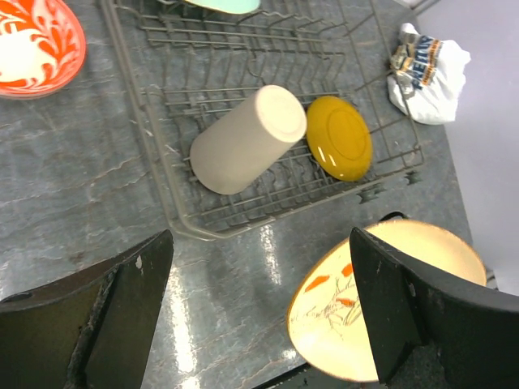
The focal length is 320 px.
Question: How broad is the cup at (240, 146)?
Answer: Approx. 70 mm.

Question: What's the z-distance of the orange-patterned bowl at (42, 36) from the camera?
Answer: Approx. 308 mm.

